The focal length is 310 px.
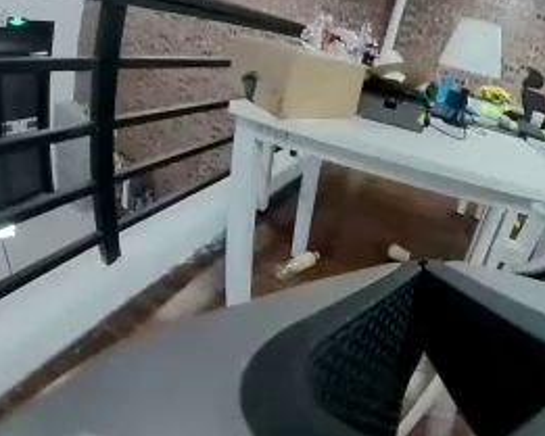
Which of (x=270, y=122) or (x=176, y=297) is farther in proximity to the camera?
(x=176, y=297)

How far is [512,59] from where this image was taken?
236.0 cm

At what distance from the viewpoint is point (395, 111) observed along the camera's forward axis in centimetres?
72.7

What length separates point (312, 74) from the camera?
0.62 m

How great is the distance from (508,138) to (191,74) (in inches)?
177.03

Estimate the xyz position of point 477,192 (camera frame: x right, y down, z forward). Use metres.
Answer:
(0.396, -0.029, 0.545)

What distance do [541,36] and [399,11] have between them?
65.62 inches

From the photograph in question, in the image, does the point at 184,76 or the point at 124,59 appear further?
the point at 184,76

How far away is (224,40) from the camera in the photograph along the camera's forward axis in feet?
13.13

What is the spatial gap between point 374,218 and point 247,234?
1195 mm

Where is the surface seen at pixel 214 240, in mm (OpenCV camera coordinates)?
(-264, 106, 1586)

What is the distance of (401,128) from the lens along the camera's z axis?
743mm

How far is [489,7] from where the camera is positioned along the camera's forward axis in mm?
2242

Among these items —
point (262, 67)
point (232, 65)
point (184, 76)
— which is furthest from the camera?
point (184, 76)

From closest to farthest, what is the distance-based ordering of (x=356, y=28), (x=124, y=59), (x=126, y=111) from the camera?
(x=124, y=59) → (x=356, y=28) → (x=126, y=111)

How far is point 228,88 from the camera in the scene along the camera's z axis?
13.911 feet

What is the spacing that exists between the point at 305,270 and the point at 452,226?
1.06 m

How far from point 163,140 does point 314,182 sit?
441.2 cm

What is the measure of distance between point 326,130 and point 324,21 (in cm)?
106.9

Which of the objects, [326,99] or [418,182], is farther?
[326,99]

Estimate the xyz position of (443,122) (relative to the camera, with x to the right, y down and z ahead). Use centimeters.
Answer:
(56.2, -30.7, 92.4)

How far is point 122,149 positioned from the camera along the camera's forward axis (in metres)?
5.80

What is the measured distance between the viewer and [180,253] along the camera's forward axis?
4.698 feet
